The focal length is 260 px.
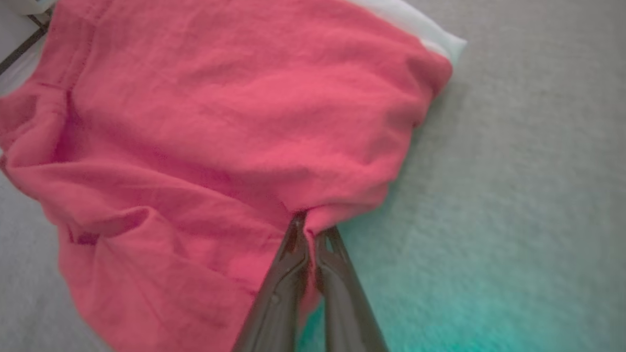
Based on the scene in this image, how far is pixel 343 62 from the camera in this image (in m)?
0.101

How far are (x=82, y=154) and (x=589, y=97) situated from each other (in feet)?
0.701

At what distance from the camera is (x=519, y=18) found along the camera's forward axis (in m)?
0.144

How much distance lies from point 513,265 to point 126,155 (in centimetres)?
14.9

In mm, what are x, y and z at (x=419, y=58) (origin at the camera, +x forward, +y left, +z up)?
(99, -39, 43)

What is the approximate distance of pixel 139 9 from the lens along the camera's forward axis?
0.364ft

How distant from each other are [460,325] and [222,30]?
0.138 meters

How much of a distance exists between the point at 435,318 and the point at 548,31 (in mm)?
154

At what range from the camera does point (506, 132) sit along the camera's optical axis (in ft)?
0.353

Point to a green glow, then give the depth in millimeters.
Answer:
[445, 326], 79 millimeters

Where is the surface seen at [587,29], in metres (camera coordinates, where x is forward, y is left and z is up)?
(0.129, -0.137, 0.074)

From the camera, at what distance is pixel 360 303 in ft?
0.198

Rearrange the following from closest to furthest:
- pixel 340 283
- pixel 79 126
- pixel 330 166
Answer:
pixel 340 283
pixel 330 166
pixel 79 126

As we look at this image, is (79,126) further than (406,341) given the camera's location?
Yes

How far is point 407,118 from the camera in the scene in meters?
0.097

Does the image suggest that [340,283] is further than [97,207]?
No

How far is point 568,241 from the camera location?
8.2 centimetres

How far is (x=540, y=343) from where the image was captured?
7.1 centimetres
